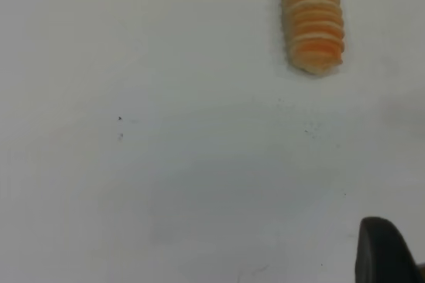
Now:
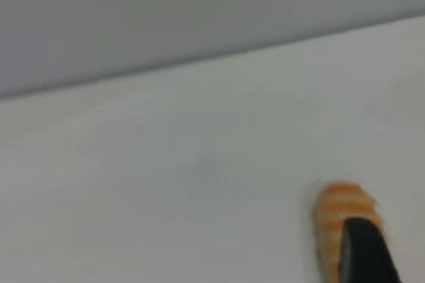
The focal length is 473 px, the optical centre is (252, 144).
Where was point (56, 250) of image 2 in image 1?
[61, 9]
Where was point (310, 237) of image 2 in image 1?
[276, 6]
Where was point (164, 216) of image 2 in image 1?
out of view
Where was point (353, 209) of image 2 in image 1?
out of view
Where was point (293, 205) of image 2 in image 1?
out of view
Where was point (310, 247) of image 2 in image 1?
[275, 12]
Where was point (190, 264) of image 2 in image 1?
[173, 22]
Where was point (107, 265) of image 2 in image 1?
[103, 20]
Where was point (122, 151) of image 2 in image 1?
out of view
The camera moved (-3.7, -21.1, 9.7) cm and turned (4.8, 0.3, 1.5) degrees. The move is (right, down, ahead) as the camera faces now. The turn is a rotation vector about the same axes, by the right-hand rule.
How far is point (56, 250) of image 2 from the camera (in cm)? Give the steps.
Match in image 1: (61, 9)
Lens distortion: small
With the camera's turn undone = (61, 9) rotated by (-4.8, -0.3, -1.5) degrees = (59, 56)
Parallax in y = 56 - 250 = -194 px
Pixels from centre = 56 - 144 = -88 px
Depth = (focal length × move down - pixels from centre × move ahead) / parallax = (473 × (-21.1) - (-88) × 9.7) / (-194) = (-9980.3 - (-853.6)) / (-194) = -9126.7 / (-194) = 47.0 cm
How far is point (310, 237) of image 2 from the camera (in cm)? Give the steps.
Match in image 1: (276, 6)
Lens distortion: small
With the camera's turn undone = (276, 6) rotated by (-4.8, -0.3, -1.5) degrees = (270, 48)
Parallax in y = 48 - 237 = -189 px
Pixels from centre = 48 - 144 = -96 px
Depth = (focal length × move down - pixels from centre × move ahead) / parallax = (473 × (-21.1) - (-96) × 9.7) / (-189) = (-9980.3 - (-931.2)) / (-189) = -9049.1 / (-189) = 47.9 cm
